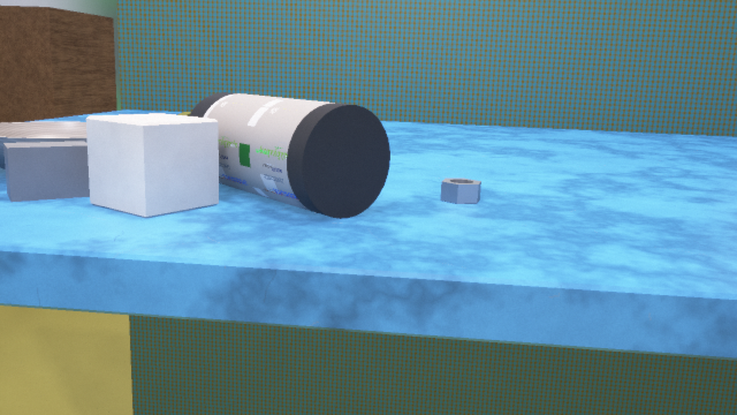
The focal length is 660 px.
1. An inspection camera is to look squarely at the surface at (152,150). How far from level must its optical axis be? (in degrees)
0
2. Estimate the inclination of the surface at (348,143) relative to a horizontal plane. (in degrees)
90
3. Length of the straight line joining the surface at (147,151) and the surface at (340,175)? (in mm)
108
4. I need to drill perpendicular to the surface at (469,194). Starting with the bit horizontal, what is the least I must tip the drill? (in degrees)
0
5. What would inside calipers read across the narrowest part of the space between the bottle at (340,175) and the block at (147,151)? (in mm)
12
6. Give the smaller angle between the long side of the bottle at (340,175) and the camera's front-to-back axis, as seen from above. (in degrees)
42
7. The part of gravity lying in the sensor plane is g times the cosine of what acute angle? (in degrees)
12
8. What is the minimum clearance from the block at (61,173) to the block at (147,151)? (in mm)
23
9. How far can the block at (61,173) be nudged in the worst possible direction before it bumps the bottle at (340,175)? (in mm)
64
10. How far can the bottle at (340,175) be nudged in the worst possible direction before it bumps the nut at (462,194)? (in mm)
60
